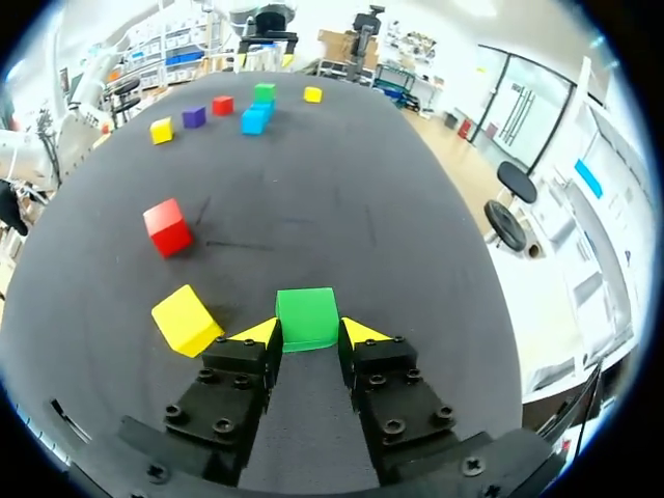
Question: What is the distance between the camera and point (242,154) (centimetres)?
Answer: roughly 25.3cm

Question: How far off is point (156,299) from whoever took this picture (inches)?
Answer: roughly 5.0in

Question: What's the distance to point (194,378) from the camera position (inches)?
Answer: roughly 4.1in

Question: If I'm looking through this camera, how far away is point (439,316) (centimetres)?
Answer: roughly 16.2cm

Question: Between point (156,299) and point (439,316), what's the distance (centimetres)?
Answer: roughly 23.1cm

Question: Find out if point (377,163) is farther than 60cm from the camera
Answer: no

